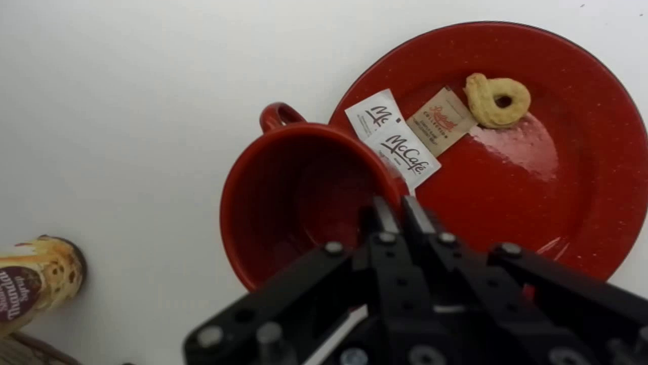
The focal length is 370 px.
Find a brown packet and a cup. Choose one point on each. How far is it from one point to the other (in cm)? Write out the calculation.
Brown packet: at (439, 123), depth ≈ 32.1 cm
Cup: at (307, 175), depth ≈ 24.5 cm
Offset across the image ≈ 12.0 cm
Depth offset = 32.1 − 24.5 = 7.6 cm
Distance = √(offset across the image² + depth offset²) = √(12.0² + 7.6²) = 14.2 cm
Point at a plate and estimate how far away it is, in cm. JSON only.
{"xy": [538, 184], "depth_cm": 31.8}
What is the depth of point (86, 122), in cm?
38.9
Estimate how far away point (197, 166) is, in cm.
37.3
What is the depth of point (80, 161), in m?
0.397
